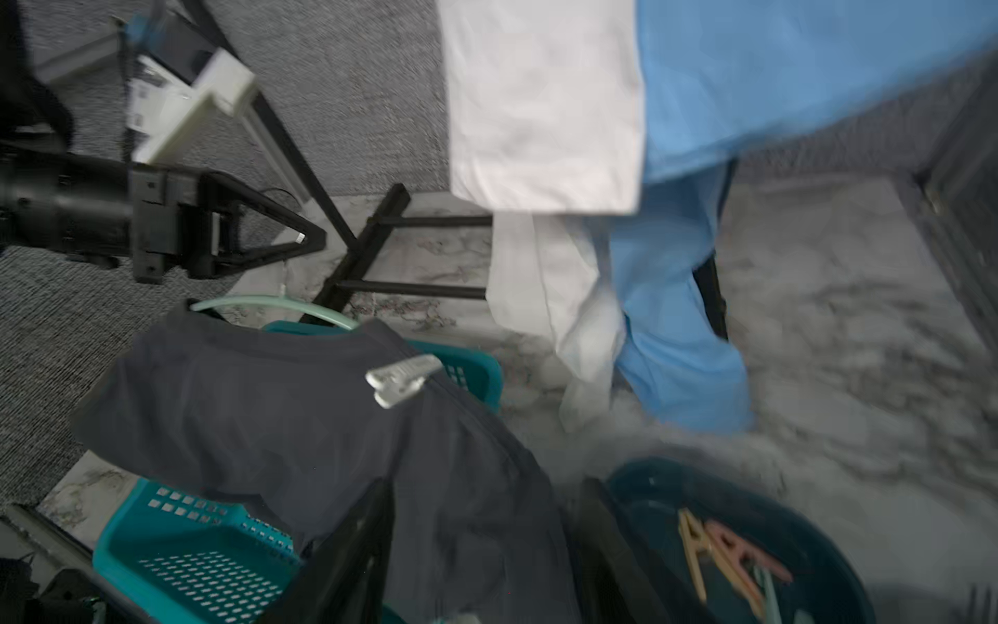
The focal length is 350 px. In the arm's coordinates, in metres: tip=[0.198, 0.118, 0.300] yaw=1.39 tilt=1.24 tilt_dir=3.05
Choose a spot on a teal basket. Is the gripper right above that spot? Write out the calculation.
Teal basket: pixel (202, 564)
Spot straight below the gripper: (571, 610)
Error right in the image ≈ -0.359 m
Error up in the image ≈ 0.035 m
Image right, in the arm's axes = (cos(yaw), sin(yaw)) = (cos(1.39), sin(1.39)) = (0.180, 0.984)
Image up, in the arm's axes = (-sin(yaw), cos(yaw)) = (-0.984, 0.180)
Move = error right × image right + error up × image up = -0.359 × (0.180, 0.984) + 0.035 × (-0.984, 0.180) = (-0.099, -0.347) m
Goal = tip + move = (0.198, 0.118) + (-0.099, -0.347) = (0.099, -0.229) m
Distance to move = √((-0.099)² + (-0.347)²) = 0.361 m
Lined up (within 0.02 m)? 0.361 ≥ 0.02, so no
